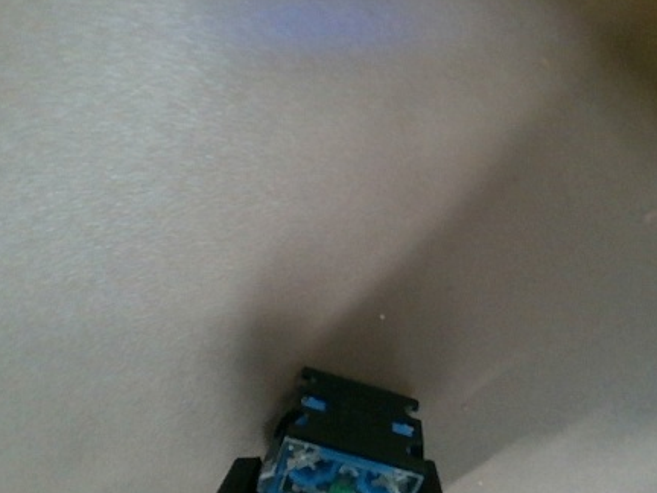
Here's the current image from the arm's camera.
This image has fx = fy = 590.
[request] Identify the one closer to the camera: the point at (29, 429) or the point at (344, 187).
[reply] point at (344, 187)
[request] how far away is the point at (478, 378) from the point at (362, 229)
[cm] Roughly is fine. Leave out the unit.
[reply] 5
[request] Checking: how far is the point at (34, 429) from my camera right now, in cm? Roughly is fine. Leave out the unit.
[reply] 17
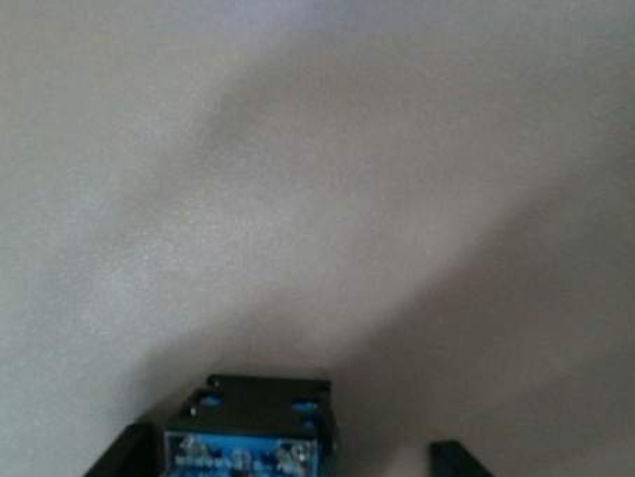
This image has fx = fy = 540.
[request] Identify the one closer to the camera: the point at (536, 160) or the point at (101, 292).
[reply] point at (536, 160)
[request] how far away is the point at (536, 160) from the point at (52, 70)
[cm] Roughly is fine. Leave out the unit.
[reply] 12
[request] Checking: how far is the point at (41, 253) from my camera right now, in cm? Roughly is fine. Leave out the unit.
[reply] 14
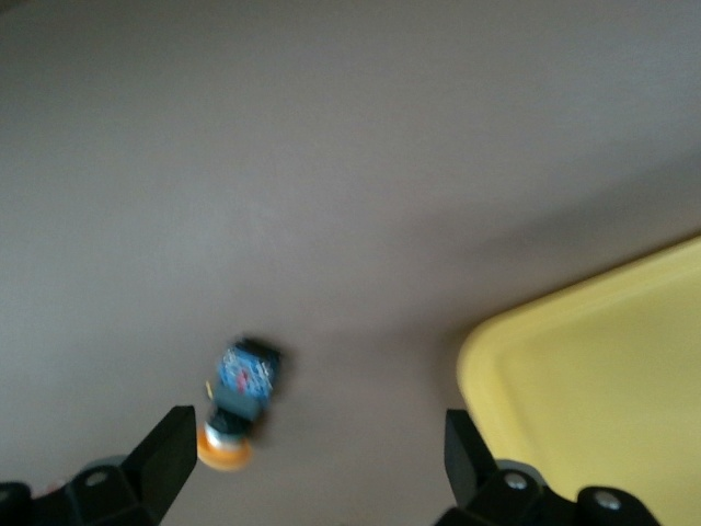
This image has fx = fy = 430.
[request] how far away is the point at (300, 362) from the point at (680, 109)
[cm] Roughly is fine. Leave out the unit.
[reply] 28
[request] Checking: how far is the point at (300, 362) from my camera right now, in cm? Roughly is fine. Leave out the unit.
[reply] 30
